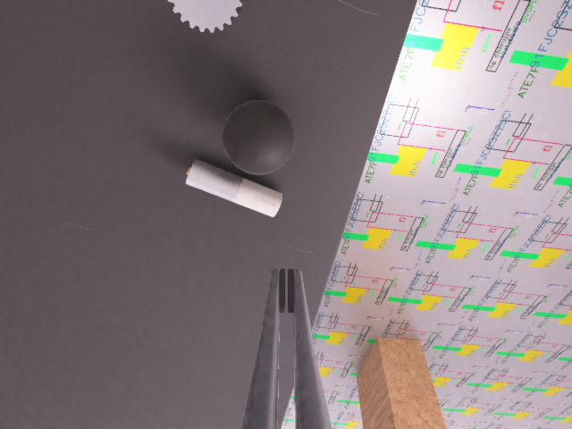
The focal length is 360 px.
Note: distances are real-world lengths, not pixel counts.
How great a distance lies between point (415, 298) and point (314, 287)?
1.133 m

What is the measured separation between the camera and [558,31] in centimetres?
76.0

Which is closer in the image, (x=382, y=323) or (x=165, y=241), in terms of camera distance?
(x=165, y=241)

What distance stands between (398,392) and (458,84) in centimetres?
107.6

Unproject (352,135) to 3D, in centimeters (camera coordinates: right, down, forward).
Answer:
(4.3, -5.1, 23.2)

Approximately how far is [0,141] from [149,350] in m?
0.264

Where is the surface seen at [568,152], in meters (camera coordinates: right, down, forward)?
(0.742, -0.163, 0.939)

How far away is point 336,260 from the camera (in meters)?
1.213

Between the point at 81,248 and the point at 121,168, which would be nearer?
the point at 121,168

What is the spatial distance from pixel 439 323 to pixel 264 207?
1413 millimetres

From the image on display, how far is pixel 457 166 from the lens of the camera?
973 millimetres

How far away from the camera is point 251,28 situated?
193mm

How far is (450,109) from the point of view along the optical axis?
2.860 ft

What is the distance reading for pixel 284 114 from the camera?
201mm

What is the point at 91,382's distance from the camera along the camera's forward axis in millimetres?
456

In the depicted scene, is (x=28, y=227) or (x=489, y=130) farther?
(x=489, y=130)

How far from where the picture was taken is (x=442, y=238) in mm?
1140
